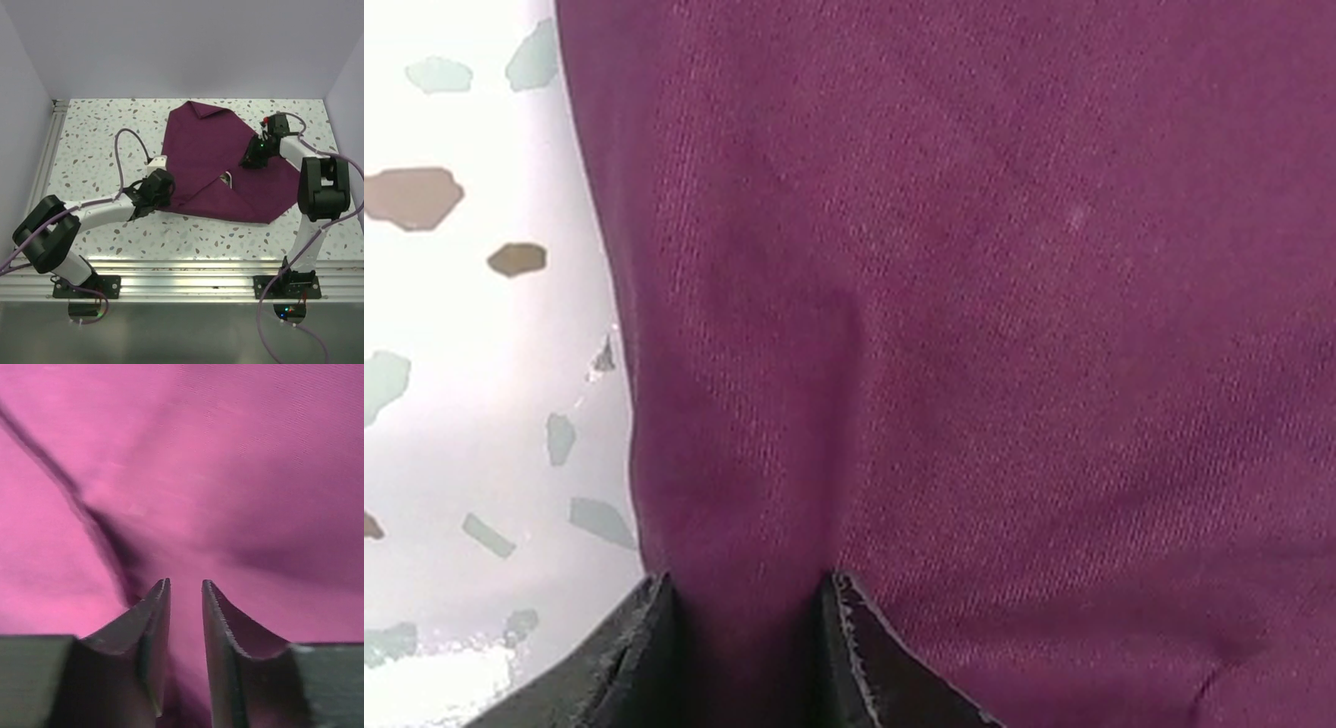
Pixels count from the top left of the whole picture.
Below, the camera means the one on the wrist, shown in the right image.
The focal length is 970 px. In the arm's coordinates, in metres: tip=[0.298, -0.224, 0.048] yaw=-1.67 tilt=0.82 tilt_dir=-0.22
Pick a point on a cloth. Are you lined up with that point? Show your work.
Cloth: at (1114, 198)
Where the gripper would land if it went straight down: (753, 588)
Gap right in the picture ≈ 0.061 m
Gap up in the picture ≈ 0.063 m
Picture right, in the arm's axes = (cos(yaw), sin(yaw)) = (cos(-1.67), sin(-1.67)) = (-0.099, -0.995)
Picture up, in the arm's axes = (-sin(yaw), cos(yaw)) = (0.995, -0.099)
Move = gap right · picture right + gap up · picture up = 0.061 · (-0.099, -0.995) + 0.063 · (0.995, -0.099) = (0.057, -0.067) m
Target = tip + move = (0.298, -0.224) + (0.057, -0.067) = (0.355, -0.291) m
Distance to move = √(0.057² + (-0.067)²) = 0.088 m
Lined up (within 0.02 m)? 0.088 ≥ 0.02, so no
